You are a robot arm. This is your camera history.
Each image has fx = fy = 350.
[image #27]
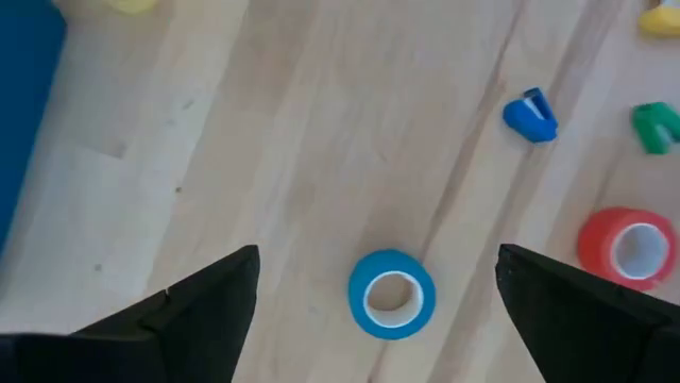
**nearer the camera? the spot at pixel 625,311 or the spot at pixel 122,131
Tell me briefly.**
Going with the spot at pixel 625,311.

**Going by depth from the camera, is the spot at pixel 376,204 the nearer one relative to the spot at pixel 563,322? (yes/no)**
no

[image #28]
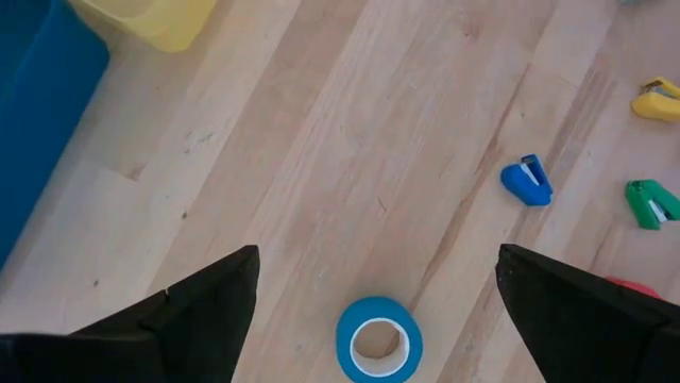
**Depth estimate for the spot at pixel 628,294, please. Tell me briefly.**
About 6.9 centimeters.

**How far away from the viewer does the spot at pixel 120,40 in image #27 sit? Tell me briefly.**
I'd say 24.2 centimeters.

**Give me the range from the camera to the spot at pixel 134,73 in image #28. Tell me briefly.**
Somewhere near 26.7 centimeters.

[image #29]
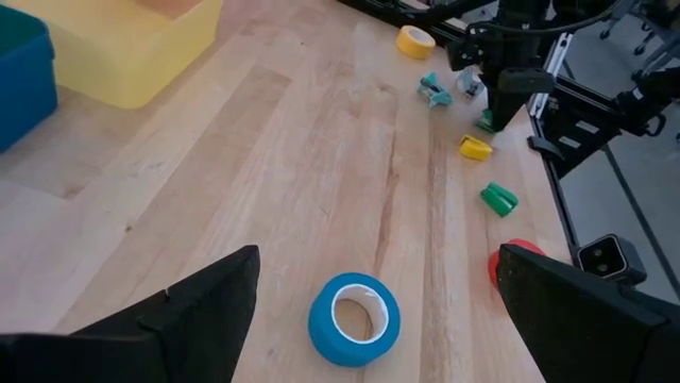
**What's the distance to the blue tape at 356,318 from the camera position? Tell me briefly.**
Roughly 25.8 centimeters.

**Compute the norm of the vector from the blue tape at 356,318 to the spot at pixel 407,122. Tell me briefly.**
Straight line: 27.4 centimeters.

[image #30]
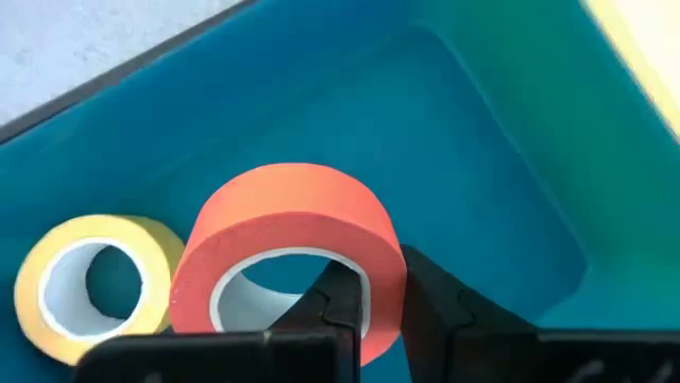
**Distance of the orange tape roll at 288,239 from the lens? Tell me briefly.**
Depth: 7.6 centimeters.

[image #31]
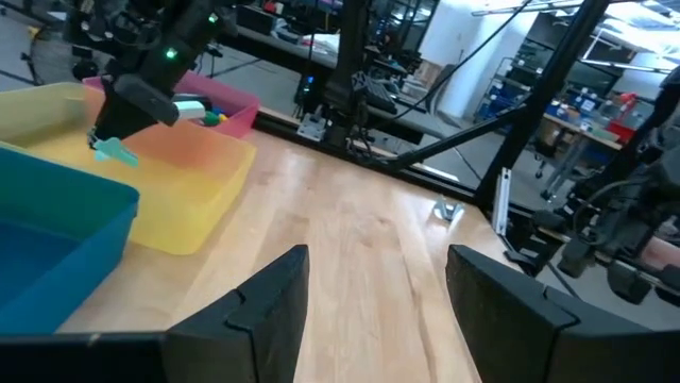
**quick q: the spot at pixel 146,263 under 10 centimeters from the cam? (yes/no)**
no

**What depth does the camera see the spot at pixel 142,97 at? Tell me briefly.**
I'd say 32.1 centimeters.

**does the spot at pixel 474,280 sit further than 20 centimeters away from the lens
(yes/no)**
no

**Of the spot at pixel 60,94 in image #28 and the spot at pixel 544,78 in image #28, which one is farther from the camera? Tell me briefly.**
The spot at pixel 544,78 in image #28, by depth.

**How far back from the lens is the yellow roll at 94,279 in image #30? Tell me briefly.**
That's 16.3 centimeters.

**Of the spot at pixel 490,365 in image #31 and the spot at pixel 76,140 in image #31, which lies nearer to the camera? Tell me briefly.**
The spot at pixel 490,365 in image #31 is closer to the camera.

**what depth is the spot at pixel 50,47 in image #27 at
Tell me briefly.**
Roughly 23.0 centimeters from the viewpoint.

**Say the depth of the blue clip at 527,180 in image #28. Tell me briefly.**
It's roughly 25.8 centimeters from the lens.

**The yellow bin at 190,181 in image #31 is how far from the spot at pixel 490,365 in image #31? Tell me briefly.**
About 45.2 centimeters.

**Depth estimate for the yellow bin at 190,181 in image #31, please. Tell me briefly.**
Depth: 46.0 centimeters.

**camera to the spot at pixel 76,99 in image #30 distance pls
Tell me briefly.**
It's roughly 17.2 centimeters from the lens.

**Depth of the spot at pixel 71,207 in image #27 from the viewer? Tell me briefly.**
Roughly 24.9 centimeters from the viewpoint.

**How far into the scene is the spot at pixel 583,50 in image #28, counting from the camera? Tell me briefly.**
That's 28.0 centimeters.

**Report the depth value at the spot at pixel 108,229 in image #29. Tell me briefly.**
About 24.0 centimeters from the camera.

